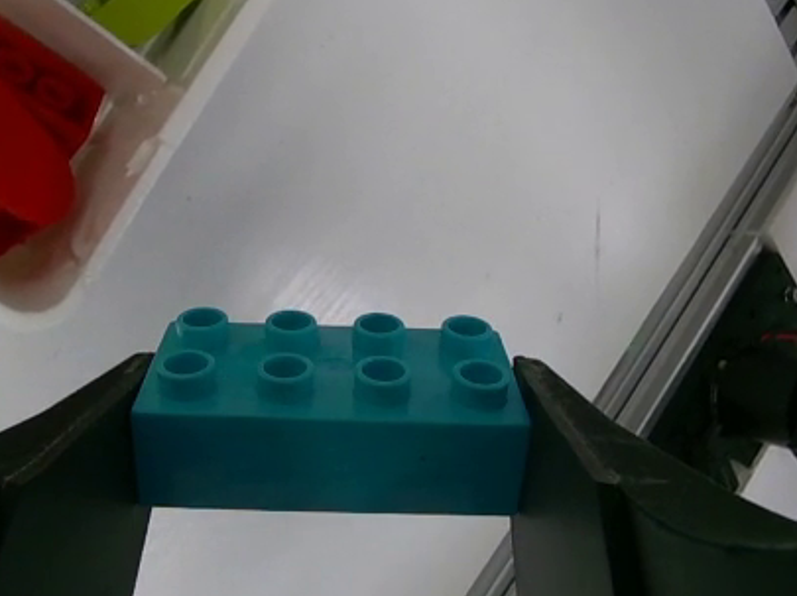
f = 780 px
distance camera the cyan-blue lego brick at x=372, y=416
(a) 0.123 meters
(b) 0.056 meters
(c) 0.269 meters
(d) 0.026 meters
a
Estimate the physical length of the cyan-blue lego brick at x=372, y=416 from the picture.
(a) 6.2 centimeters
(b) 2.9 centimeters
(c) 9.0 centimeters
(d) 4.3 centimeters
a
